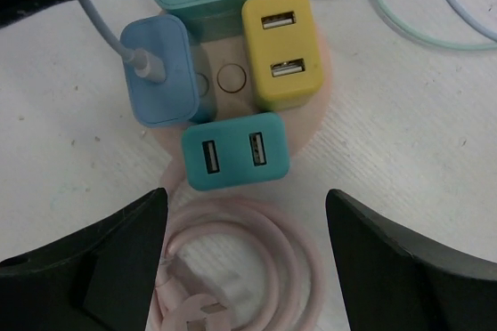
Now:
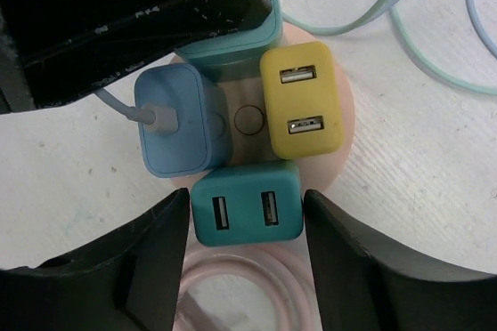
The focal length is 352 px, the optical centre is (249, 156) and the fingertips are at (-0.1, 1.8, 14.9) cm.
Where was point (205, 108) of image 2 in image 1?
[191, 58]
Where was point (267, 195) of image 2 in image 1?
[255, 137]
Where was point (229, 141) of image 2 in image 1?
[213, 100]
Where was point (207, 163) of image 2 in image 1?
[194, 111]
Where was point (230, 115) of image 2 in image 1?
[213, 74]
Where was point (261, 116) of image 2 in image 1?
[243, 73]
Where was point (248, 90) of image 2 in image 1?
[229, 49]
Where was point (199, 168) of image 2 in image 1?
[188, 116]
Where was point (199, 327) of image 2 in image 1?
[190, 288]
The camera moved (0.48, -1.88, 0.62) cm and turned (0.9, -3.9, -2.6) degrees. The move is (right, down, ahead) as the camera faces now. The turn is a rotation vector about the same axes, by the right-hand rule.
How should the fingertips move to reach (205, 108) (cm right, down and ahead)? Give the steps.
In image 1: (191, 58)
Lens distortion: small
With the camera's turn undone = (191, 58) rotated by (-0.9, 3.9, 2.6) degrees = (220, 63)
Disparity in y = 63 - 108 = -45 px
Pixels from centre = 63 - 156 = -93 px
Depth = (focal length * move down - pixels from centre * move ahead) / disparity = (352 * (-1.88) - (-93) * 0.62) / (-45) = (-661.76 - (-57.66)) / (-45) = -604.1 / (-45) = 13.4 cm
Right of the camera = (x - centre x) * depth / focal length = (205 - 249) * 13.4 / 352 = -1.7 cm
Down from the camera = (y - centre y) * depth / focal length = (108 - 156) * 13.4 / 352 = -1.8 cm
From the fingertips = (right, down, depth) - fingertips = (-1.7, -1.8, 13.4) - (-0.1, 1.8, 14.9) = (-1.6, -3.6, -1.5) cm
Between the fingers? no
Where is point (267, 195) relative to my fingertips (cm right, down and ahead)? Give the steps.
In image 1: (255, 137)
Lens distortion: small
With the camera's turn undone = (255, 137) rotated by (-0.9, 3.9, 2.6) degrees = (280, 143)
Disparity in y = 143 - 195 = -52 px
Pixels from centre = 143 - 156 = -13 px
Depth = (focal length * move down - pixels from centre * move ahead) / disparity = (352 * (-1.88) - (-13) * 0.62) / (-52) = (-661.76 - (-8.06)) / (-52) = -653.7 / (-52) = 12.6 cm
Right of the camera = (x - centre x) * depth / focal length = (267 - 249) * 12.6 / 352 = 0.6 cm
Down from the camera = (y - centre y) * depth / focal length = (195 - 156) * 12.6 / 352 = 1.4 cm
From the fingertips = (right, down, depth) - fingertips = (0.6, 1.4, 12.6) - (-0.1, 1.8, 14.9) = (0.7, -0.4, -2.3) cm
Between the fingers? no
